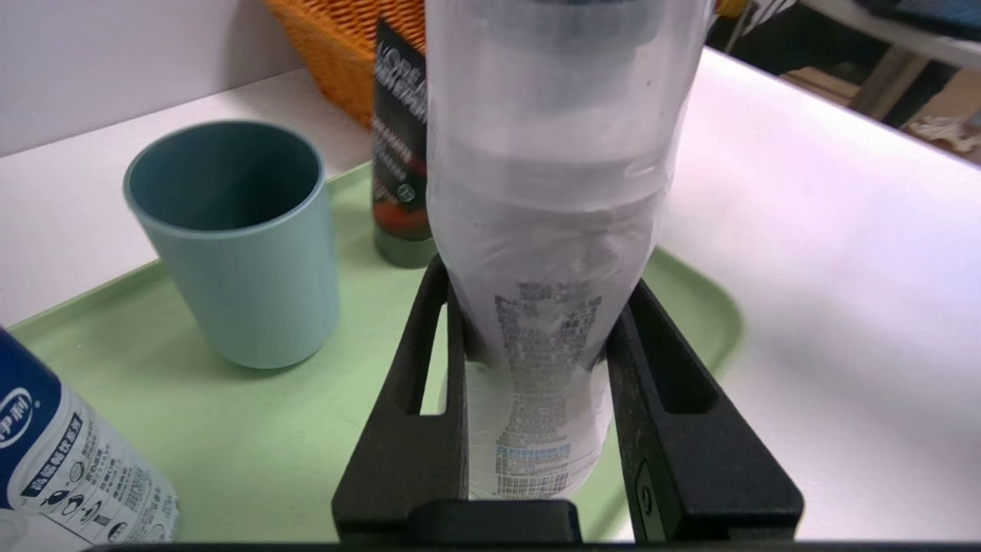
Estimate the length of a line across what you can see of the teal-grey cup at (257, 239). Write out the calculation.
Physical size ≈ 11.8 cm
Endpoints: (192, 126), (321, 348)
Size in the image = √((321 − 192)² + (348 − 126)²) = 257 px
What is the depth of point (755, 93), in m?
0.55
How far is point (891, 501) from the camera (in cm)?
25.0
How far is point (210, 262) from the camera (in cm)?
18.0
